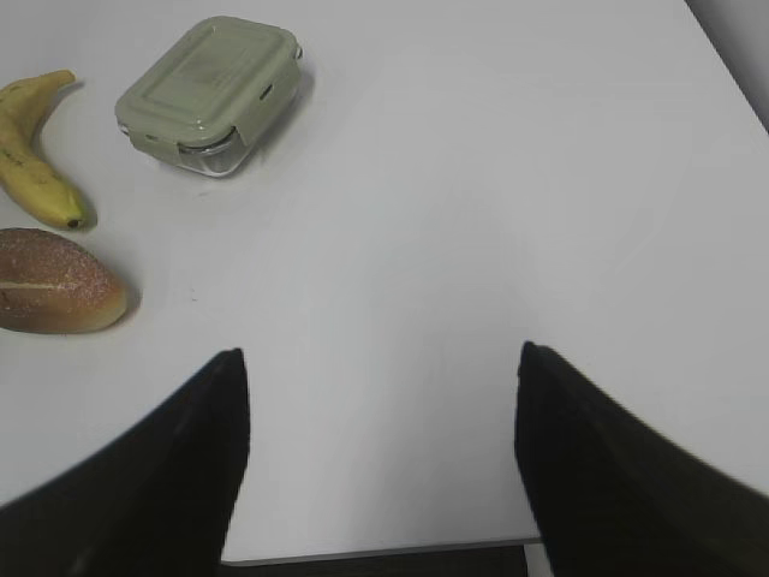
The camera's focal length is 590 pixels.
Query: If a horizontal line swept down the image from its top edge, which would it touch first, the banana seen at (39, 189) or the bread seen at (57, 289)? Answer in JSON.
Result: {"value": "the banana"}
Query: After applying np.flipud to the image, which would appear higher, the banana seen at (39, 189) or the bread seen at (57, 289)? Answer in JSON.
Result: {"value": "the bread"}
